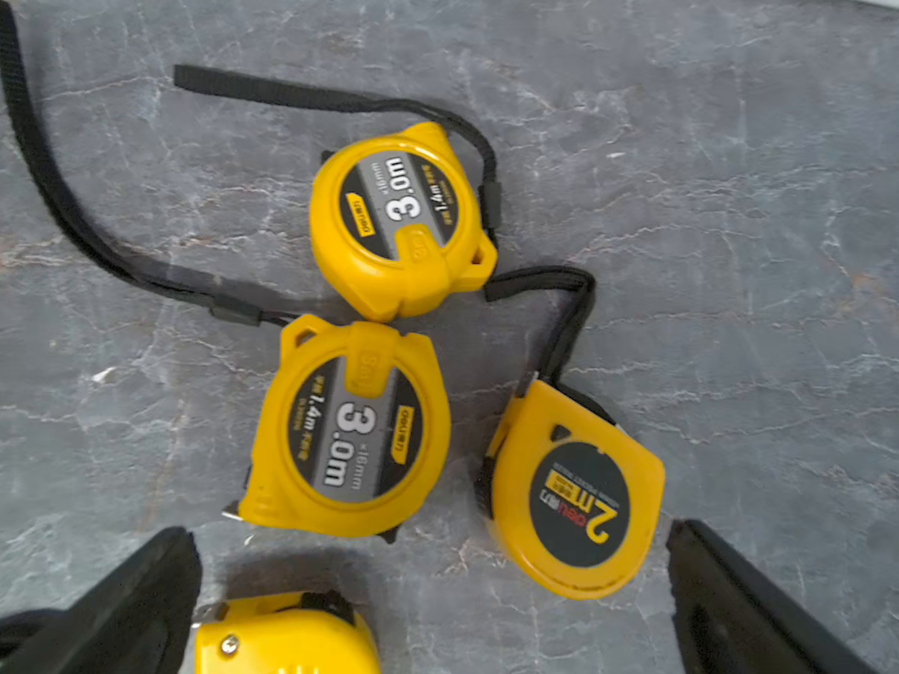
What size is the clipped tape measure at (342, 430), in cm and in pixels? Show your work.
Real span ≈ 5.7 cm
Opposite edges: (263, 406), (444, 462)
Apparent span = √((444 - 263)² + (462 - 406)²) = 189 px
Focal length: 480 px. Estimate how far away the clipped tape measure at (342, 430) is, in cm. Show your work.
Distance from the camera = focal length × real span / apparent span = 480 × 5.7 / 189 = 14.5 cm
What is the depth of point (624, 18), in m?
0.24
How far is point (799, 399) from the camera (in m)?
0.21
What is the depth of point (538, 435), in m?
0.16
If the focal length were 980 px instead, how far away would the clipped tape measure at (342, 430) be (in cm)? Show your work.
Distance from the camera = focal length × real span / apparent span = 980 × 5.7 / 189 = 29.6 cm
